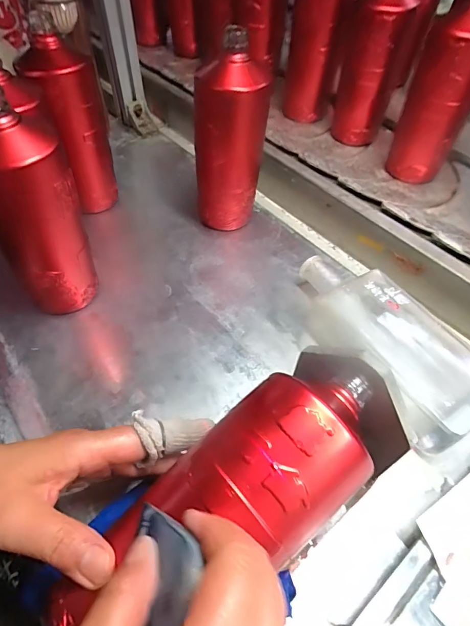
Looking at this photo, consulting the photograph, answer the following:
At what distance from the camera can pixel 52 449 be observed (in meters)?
0.22

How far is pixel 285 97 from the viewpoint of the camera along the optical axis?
0.80 metres

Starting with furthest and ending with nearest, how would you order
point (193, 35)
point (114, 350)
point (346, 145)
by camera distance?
point (193, 35) > point (346, 145) > point (114, 350)

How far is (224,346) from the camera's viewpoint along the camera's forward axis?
415 mm

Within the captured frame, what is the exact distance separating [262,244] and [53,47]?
0.34 m

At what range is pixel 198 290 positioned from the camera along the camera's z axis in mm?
468

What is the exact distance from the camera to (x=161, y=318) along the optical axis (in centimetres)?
43.2

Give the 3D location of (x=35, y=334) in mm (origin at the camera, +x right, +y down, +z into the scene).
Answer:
(-222, 24, 411)

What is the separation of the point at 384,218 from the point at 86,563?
0.50 meters

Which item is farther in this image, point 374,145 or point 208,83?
point 374,145

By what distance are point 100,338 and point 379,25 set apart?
0.59 metres

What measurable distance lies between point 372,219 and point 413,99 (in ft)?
0.59

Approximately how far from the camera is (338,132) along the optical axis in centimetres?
67.5

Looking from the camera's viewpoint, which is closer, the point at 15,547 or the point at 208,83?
the point at 15,547

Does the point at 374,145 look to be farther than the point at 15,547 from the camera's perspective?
Yes

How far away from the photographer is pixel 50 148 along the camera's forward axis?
318 millimetres

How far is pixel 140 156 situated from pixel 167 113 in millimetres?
230

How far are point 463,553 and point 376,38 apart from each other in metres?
0.65

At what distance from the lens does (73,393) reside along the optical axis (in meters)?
0.37

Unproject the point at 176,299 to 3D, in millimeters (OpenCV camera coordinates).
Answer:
(-72, -15, 450)

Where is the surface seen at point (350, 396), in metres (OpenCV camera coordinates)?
(0.074, 0.054, 0.248)

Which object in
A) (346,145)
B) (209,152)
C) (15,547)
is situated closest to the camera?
(15,547)

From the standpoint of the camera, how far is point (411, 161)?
58.3 centimetres
